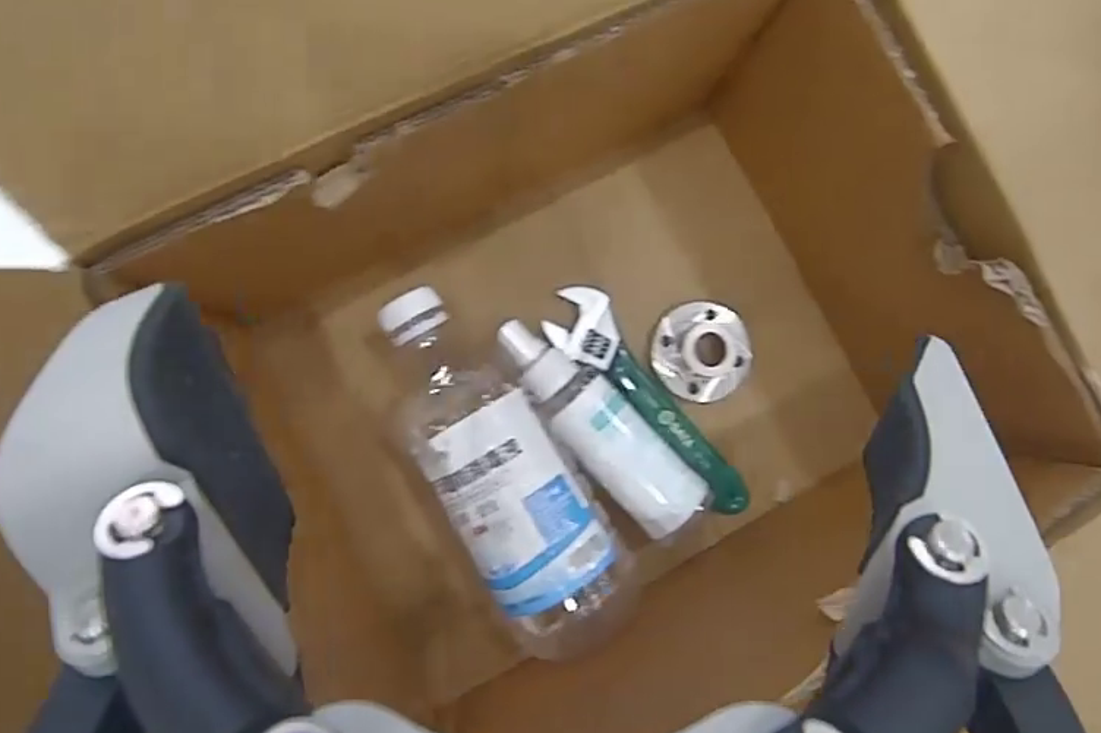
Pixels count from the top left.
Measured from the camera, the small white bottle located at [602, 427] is 13.5in away.
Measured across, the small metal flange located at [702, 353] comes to 2.2in.
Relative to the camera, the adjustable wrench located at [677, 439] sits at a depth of 14.9in.
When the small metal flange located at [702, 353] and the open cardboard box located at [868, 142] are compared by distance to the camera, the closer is the open cardboard box.
